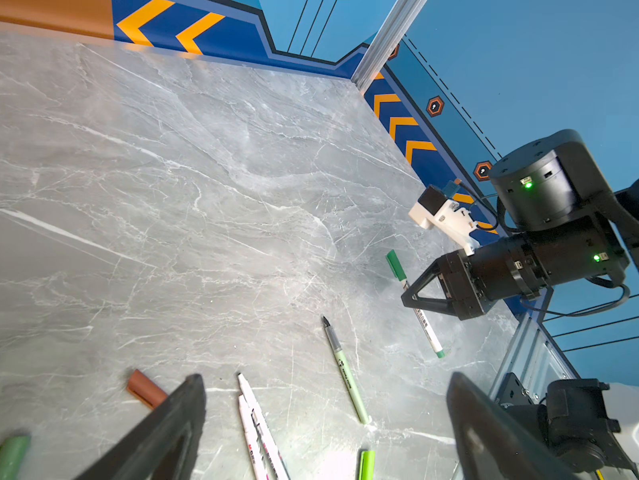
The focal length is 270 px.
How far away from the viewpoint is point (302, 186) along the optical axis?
45.1cm

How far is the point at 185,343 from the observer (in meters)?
0.27

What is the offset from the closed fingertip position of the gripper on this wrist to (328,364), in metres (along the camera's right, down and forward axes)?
(0.010, 0.092, 0.236)

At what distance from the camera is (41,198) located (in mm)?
266

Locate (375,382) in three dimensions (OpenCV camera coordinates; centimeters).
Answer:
(7.4, 17.3, 35.1)

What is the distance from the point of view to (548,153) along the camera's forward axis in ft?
0.70

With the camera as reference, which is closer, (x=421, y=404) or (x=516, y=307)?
(x=421, y=404)

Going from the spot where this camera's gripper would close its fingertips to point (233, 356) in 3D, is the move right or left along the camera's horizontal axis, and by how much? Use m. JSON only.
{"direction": "left", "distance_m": 0.091}

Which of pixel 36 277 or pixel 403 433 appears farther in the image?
pixel 403 433

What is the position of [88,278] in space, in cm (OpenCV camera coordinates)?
(-21.2, 3.3, 25.6)

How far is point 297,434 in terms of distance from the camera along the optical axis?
0.923ft

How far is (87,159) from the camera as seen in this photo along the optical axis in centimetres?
30.3

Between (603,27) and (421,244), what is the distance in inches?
18.62

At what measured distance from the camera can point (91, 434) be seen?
21.3 cm

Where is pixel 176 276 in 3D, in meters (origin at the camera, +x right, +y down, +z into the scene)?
(-0.152, 0.036, 0.293)

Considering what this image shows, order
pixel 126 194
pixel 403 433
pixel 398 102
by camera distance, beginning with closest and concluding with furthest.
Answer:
pixel 126 194 → pixel 403 433 → pixel 398 102

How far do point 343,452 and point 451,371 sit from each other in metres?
0.23

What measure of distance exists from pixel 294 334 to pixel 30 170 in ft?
1.02

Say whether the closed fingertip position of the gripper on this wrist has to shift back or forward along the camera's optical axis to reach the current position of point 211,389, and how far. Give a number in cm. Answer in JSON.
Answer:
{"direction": "forward", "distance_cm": 16.8}

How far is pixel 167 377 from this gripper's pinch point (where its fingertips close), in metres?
0.22

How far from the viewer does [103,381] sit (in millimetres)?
230

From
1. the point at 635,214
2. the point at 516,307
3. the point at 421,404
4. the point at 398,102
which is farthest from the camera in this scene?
the point at 398,102

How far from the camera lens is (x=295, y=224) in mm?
405

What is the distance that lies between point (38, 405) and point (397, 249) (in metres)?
0.47

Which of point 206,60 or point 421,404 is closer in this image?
point 421,404

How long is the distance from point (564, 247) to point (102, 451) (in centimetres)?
41.4

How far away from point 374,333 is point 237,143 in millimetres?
339
